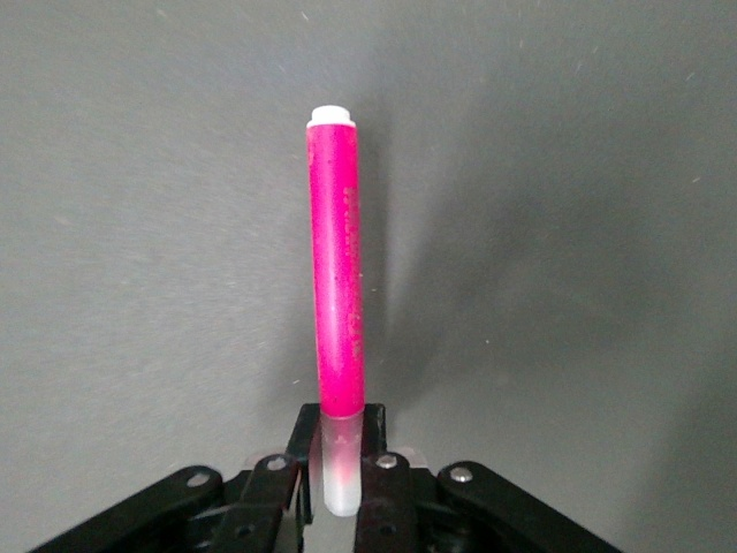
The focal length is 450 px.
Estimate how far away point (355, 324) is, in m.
0.139
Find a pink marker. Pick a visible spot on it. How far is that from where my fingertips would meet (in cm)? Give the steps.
Where the fingertips would meet: at (344, 450), depth ≈ 16.4 cm
Pink marker: at (331, 129), depth ≈ 12.7 cm
Forward = object depth − fingertip depth = 12.7 − 16.4 = -3.7 cm
Right of the fingertips ≈ -0.1 cm
Down from the fingertips ≈ -10.5 cm
Straight-line distance = √(forward² + right² + down²) = √((-3.7)² + (-0.1)² + (-10.5)²) = 11.1 cm
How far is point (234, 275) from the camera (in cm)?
17.1
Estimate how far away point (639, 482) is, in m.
0.191
